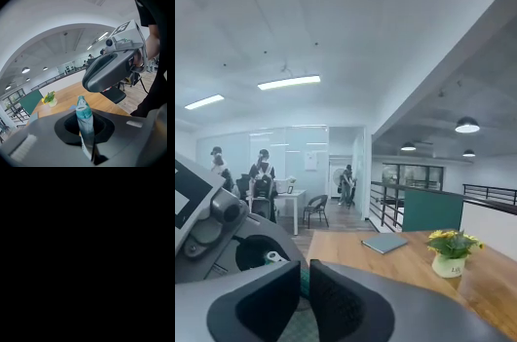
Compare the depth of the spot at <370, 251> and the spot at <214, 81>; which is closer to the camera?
the spot at <370, 251>

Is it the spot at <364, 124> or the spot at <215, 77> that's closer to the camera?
the spot at <215, 77>

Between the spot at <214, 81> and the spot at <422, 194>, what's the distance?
4.10 meters

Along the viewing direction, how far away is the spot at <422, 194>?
1.36 meters

